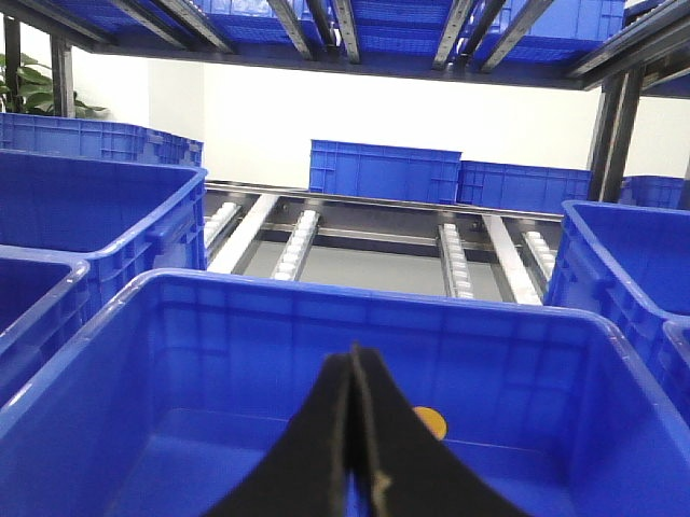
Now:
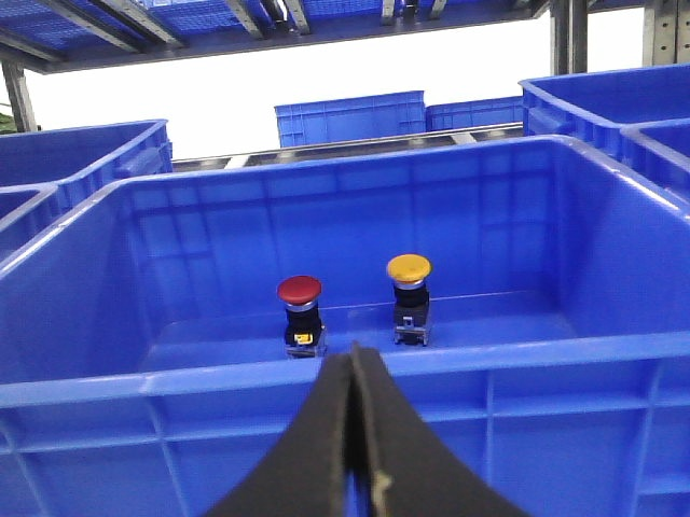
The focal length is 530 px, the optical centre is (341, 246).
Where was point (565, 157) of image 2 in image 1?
[603, 344]
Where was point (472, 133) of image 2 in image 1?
[503, 217]
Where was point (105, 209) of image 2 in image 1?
[132, 308]
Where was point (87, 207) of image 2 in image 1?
[115, 309]
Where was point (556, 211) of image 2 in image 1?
[583, 390]
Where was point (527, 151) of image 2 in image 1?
[565, 324]
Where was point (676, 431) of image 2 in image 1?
out of view
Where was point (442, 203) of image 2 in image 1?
[469, 354]
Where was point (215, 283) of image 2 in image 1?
[225, 381]
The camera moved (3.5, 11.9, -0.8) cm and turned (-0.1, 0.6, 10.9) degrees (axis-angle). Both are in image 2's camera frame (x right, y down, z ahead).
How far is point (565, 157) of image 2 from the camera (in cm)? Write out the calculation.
In image 1: (603, 344)
Lens distortion: small
Without the rotation = (603, 344) rotated by (0.1, -0.6, -10.9) degrees = (610, 292)
Shift in y = 292 - 157 = 135 px
Pixels from centre = 292 - 246 = 46 px
Depth = (focal length * move down - pixels from centre * move ahead) / shift = (530 * 11.9 - 46 * (-0.8)) / 135 = (6307 - (-36.8)) / 135 = 6343.8 / 135 = 47.0 cm
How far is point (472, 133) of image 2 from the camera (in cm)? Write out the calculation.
In image 1: (503, 217)
Lens distortion: small
Without the rotation = (503, 217) rotated by (0.1, -0.6, -10.9) degrees = (489, 187)
Shift in y = 187 - 133 = 54 px
Pixels from centre = 187 - 246 = -59 px
Depth = (focal length * move down - pixels from centre * move ahead) / shift = (530 * 11.9 - (-59) * (-0.8)) / 54 = (6307 - 47.2) / 54 = 6259.8 / 54 = 115.9 cm
